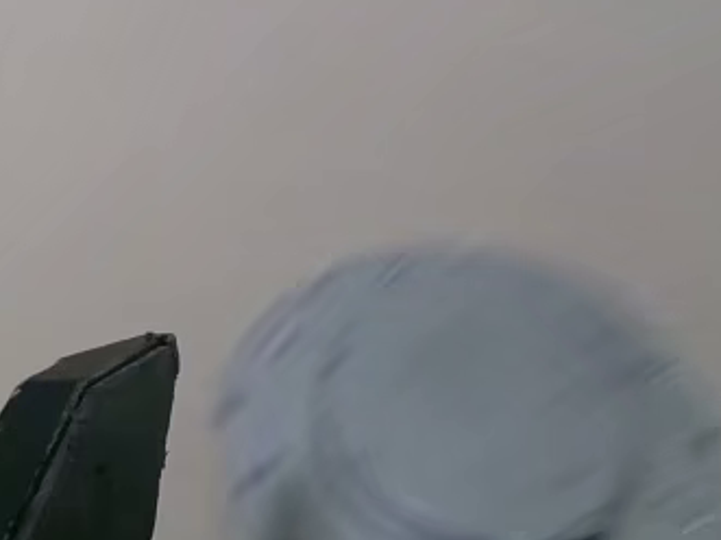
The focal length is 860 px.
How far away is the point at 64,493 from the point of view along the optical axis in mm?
69

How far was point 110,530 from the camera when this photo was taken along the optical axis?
0.08 m

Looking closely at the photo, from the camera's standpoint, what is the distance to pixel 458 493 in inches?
5.03

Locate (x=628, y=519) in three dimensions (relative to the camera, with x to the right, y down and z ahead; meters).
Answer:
(0.040, 0.037, 0.129)

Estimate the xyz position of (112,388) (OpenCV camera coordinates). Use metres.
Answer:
(-0.023, 0.011, 0.081)

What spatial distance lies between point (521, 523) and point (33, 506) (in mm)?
80

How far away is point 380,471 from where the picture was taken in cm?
13.0

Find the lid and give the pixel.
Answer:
[475, 482]

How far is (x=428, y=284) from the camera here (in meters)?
0.16

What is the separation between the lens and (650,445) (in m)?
0.14

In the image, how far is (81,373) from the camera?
0.08 meters

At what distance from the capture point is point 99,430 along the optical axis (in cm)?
7.7
